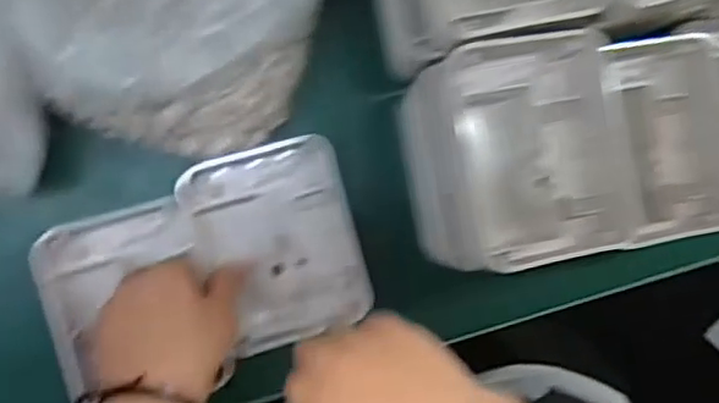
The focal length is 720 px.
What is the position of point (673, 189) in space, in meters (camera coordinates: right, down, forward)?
(0.208, -0.008, 0.480)

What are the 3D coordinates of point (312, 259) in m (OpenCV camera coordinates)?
(-0.033, 0.041, 0.510)

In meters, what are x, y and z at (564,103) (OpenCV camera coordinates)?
(0.123, -0.059, 0.436)

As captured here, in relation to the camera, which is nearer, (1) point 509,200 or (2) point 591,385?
(1) point 509,200

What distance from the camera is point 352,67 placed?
0.522 meters

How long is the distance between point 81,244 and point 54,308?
4.8cm

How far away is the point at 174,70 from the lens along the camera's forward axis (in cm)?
44.1

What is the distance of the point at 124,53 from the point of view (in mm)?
431

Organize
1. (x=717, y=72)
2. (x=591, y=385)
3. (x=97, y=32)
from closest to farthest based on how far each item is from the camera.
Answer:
(x=97, y=32)
(x=717, y=72)
(x=591, y=385)

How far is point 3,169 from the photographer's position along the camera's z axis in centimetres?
44.5

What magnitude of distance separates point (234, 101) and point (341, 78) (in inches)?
3.56

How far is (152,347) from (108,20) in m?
0.193

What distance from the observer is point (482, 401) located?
1.034ft

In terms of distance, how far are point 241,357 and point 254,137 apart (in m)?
0.148

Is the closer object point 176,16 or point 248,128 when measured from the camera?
point 176,16

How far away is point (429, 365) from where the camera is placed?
33.7 centimetres

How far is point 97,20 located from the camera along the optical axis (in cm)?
42.3

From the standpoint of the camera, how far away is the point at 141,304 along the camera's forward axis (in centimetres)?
39.2

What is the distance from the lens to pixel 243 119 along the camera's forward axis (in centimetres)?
48.3

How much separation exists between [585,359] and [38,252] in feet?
2.081

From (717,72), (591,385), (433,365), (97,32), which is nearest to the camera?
(433,365)

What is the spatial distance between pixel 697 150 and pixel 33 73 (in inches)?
16.77
